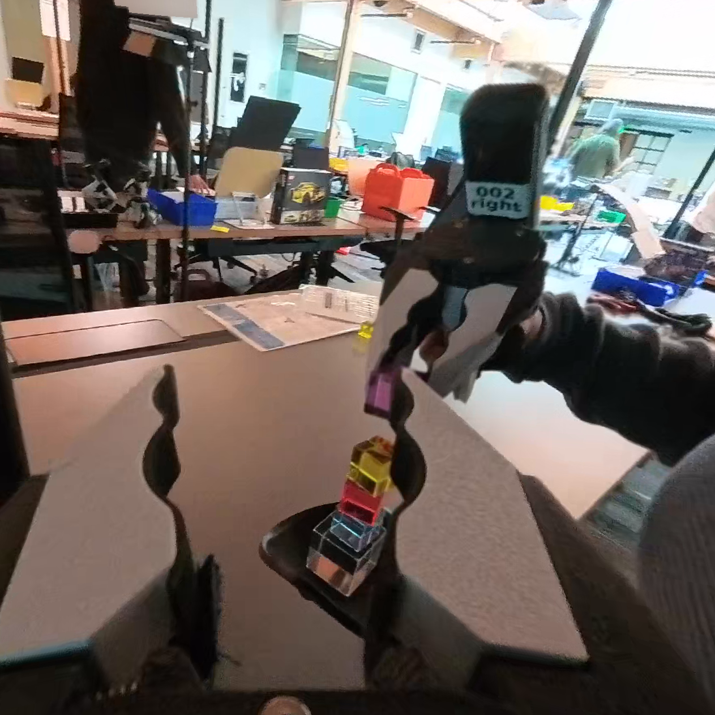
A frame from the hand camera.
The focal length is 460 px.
(1) Range to the surface at (x=632, y=66), in m?
Solution: 5.93 m
(2) which one closer to camera, the grey table @ (x=264, y=420) or the surface at (x=402, y=339)?
Solution: the surface at (x=402, y=339)
(3) Could you estimate how far the surface at (x=239, y=392) is from the camera, in m?
Solution: 0.65 m
(4) What's the distance to the surface at (x=75, y=296) from the camera position, in m?
Solution: 1.36 m
